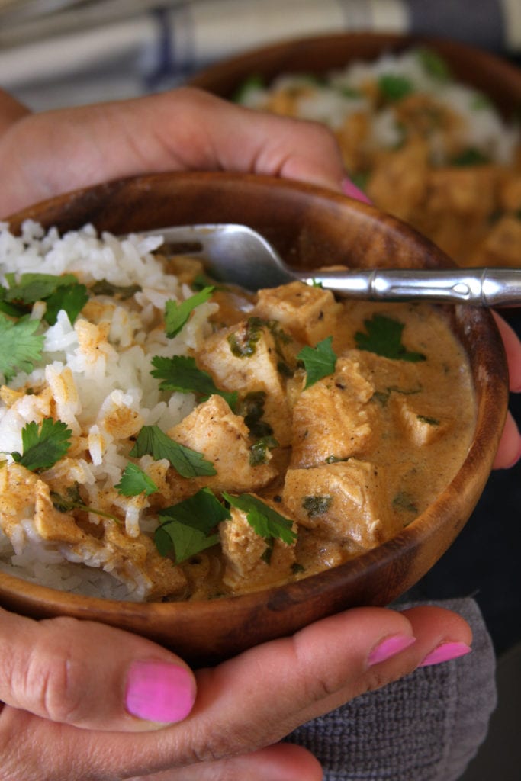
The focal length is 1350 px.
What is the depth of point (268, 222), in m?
0.348
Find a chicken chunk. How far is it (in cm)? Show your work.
Pixel: (250, 370)
Opposite edges: (223, 331), (291, 437)
Apparent size = √((291 - 223)² + (437 - 331)²) = 126 px
Physical size ≈ 2.8 cm
Depth = focal length · physical size / apparent size = 1350 · 2.8 / 126 = 30.0 cm
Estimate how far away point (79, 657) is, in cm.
25.0
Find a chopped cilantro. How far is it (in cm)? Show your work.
Pixel: (188, 378)
Opposite edges: (152, 362), (236, 399)
Apparent size = √((236 - 152)² + (399 - 362)²) = 92 px
Physical size ≈ 2.0 cm
Depth = focal length · physical size / apparent size = 1350 · 2.0 / 92 = 29.3 cm
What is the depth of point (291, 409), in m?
0.294
